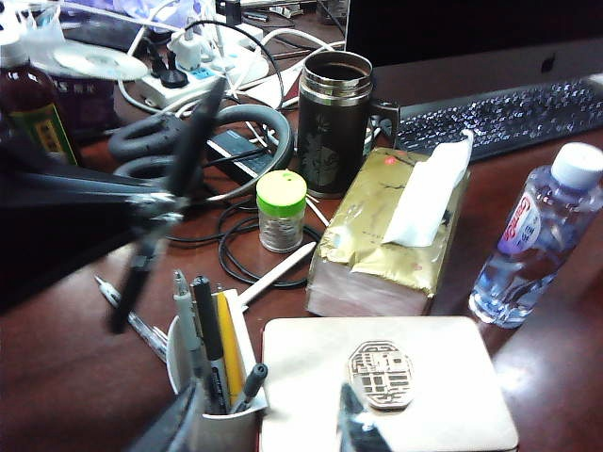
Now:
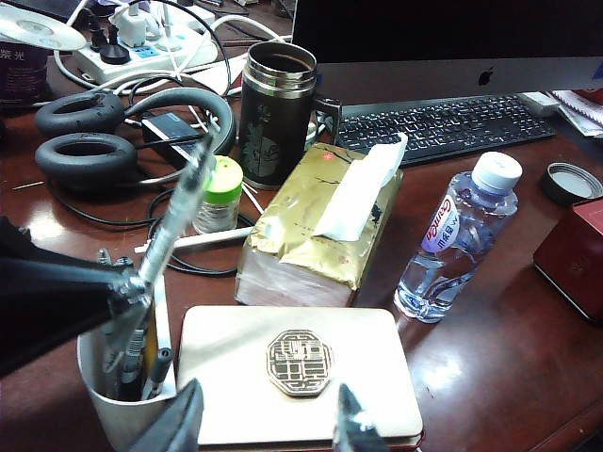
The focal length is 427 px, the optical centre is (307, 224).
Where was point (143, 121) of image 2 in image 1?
[206, 141]
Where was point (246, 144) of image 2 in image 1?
[305, 155]
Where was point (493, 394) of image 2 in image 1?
[585, 401]
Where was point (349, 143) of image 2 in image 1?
[407, 145]
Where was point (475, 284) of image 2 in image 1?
[557, 286]
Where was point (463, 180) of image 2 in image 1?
[541, 176]
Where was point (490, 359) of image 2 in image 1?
[579, 364]
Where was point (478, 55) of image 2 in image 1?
[539, 42]
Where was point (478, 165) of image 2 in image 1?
[558, 159]
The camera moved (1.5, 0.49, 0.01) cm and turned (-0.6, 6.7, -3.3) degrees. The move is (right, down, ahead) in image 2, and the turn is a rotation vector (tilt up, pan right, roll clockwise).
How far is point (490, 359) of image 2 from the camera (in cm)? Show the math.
Match in image 1: (579, 364)
Lens distortion: small
Without the rotation = (579, 364) rotated by (0.6, -6.7, 3.3) degrees = (505, 364)
Shift in x = 505 - 490 = 15 px
Pixels from centre = 505 - 307 = 198 px
Depth = (focal length * move right - pixels from centre * move ahead) / shift = (427 * 1.5 - 198 * 0.01) / 15 = (640.5 - 1.98) / 15 = 638.52 / 15 = 42.6 cm
